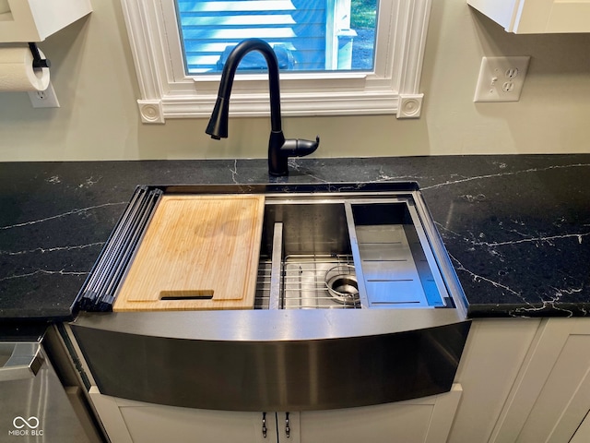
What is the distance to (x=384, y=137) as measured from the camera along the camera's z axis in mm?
1389

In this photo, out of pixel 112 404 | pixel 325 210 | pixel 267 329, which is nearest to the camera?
pixel 267 329

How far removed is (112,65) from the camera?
4.16 ft

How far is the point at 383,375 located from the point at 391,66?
2.81 ft

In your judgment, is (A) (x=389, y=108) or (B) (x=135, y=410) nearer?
(B) (x=135, y=410)

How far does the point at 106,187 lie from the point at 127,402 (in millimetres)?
601

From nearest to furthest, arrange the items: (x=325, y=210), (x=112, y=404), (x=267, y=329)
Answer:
(x=267, y=329) < (x=112, y=404) < (x=325, y=210)

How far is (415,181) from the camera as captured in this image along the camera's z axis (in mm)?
1295

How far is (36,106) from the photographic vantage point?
4.33 ft

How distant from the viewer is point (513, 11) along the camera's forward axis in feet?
3.08

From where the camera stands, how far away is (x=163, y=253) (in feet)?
3.55

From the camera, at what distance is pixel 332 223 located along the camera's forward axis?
1.30m

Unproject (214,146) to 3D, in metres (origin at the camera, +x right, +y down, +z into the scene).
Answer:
(-0.25, -0.23, 1.40)

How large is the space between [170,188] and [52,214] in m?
0.31

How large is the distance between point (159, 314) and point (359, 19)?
0.95 metres

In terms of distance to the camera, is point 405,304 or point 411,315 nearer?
point 411,315

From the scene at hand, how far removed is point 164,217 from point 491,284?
32.3 inches

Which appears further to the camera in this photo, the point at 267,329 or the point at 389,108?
the point at 389,108

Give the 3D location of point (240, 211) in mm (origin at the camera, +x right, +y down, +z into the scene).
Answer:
(-150, -26, 1223)

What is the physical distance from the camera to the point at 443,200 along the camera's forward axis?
3.99ft

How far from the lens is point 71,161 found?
1421 millimetres

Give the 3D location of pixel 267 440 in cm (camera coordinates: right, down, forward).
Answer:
(-7, 53, 109)

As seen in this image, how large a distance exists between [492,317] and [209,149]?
93cm
